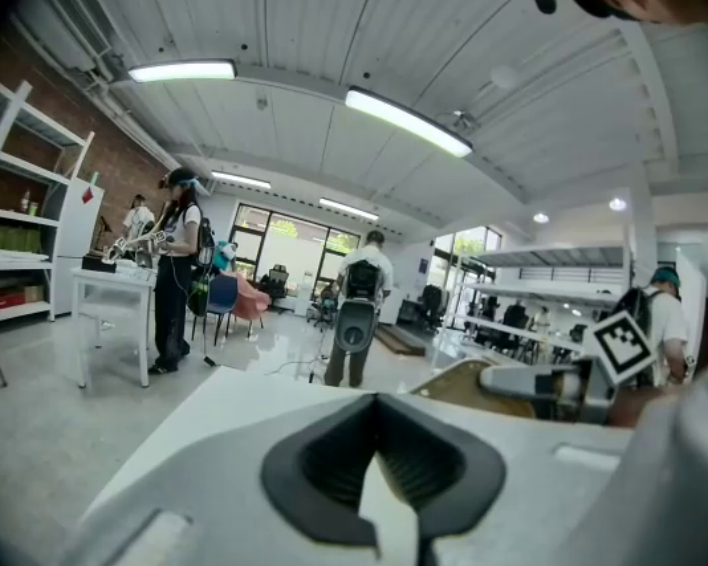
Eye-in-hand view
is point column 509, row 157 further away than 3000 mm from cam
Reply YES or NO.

NO

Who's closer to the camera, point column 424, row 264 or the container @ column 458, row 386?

the container @ column 458, row 386

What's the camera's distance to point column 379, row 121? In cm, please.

196.3 cm

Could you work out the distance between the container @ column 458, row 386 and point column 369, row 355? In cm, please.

324.3 cm

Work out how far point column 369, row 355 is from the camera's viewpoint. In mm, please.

3246 mm

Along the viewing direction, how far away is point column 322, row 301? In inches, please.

176.8 in

